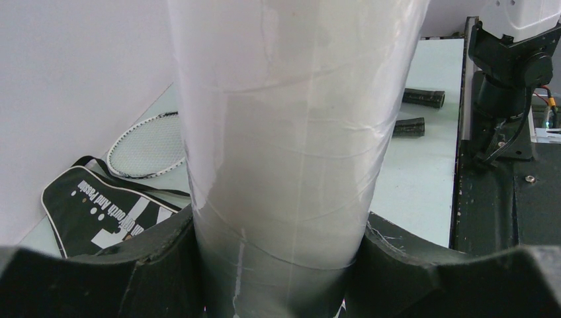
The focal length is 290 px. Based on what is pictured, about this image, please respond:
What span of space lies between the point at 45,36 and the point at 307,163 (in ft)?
2.38

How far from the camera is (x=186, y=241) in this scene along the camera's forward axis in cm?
8.5

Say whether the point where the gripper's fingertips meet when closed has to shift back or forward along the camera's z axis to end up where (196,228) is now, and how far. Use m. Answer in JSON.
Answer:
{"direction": "back", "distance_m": 0.062}

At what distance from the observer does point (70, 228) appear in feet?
1.66

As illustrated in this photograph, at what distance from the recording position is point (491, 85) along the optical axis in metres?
0.39

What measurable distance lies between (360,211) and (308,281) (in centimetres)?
2.5

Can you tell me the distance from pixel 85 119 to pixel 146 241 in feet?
2.31

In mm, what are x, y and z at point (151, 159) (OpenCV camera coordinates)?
(-277, -1, 596)

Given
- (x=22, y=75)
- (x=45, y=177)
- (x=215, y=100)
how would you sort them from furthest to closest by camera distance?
(x=45, y=177), (x=22, y=75), (x=215, y=100)

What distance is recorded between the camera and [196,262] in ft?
0.31

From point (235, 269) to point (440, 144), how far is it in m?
0.44

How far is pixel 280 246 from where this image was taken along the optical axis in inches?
2.91

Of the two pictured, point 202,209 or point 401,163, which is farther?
point 401,163

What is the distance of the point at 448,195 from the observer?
379mm

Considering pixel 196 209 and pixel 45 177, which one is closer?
pixel 196 209

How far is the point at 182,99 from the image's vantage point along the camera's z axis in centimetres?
6.8

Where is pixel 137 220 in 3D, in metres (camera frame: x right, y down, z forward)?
(-0.248, 0.104, 0.482)

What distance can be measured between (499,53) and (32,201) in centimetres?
83.6

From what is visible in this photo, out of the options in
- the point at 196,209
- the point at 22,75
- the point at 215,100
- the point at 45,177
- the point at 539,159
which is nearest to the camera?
the point at 215,100

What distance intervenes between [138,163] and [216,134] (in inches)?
23.96

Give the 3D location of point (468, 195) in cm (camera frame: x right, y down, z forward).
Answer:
(24.3, 4.6, 36.9)

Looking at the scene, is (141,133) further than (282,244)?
Yes

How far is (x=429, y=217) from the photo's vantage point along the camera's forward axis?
36.6cm

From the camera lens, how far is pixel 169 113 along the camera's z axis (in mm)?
697

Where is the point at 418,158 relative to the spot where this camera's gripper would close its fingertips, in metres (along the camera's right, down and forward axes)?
(0.208, -0.019, 0.280)

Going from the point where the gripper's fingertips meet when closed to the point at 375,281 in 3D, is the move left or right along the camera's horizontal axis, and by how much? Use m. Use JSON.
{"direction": "right", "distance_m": 0.028}

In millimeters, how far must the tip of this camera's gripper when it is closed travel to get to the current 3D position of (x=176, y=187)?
422
